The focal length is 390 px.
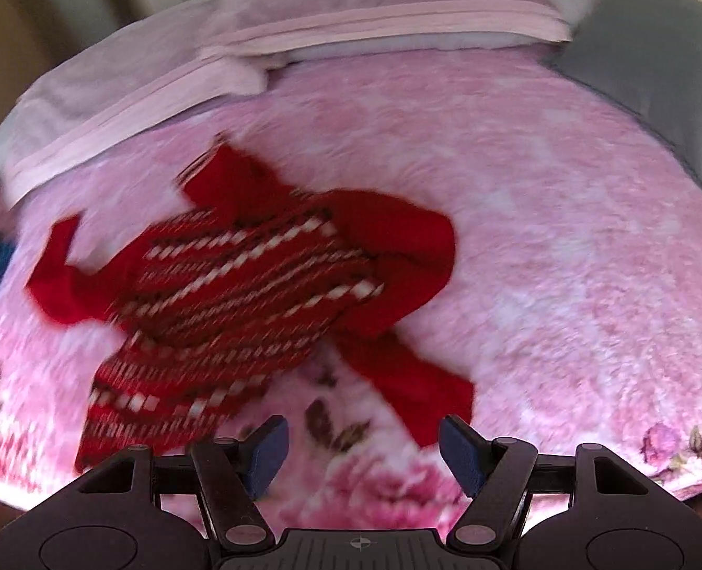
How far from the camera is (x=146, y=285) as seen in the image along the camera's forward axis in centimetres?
49.9

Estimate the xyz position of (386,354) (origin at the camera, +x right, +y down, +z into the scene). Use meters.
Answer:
(0.035, 0.069, 0.386)

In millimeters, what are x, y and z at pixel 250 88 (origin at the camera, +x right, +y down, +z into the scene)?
(-200, -398, 695)

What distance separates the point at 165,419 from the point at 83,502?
359 mm

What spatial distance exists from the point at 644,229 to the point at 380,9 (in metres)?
0.61

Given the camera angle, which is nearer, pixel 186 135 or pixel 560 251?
pixel 560 251

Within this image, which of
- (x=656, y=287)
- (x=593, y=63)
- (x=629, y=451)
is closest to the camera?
(x=629, y=451)

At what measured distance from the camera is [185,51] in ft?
2.14

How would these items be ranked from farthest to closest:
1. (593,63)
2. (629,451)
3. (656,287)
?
1. (593,63)
2. (656,287)
3. (629,451)

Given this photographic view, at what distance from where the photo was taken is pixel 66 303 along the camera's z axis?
500mm

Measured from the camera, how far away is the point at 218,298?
43.0 centimetres

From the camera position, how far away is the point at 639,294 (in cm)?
39.4

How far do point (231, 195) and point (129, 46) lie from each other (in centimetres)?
62.3

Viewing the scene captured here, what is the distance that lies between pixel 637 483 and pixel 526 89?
2.536ft

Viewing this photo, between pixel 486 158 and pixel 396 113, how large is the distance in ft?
0.60

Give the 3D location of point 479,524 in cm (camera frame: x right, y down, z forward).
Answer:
(2.2, 4.1, 5.6)

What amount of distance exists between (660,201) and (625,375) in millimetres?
322

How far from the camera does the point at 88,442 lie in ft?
1.18

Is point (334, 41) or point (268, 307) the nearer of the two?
point (268, 307)

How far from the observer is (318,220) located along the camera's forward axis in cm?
42.1

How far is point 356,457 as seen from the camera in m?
0.35

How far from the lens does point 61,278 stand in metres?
0.55

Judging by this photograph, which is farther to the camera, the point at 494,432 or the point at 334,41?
the point at 334,41
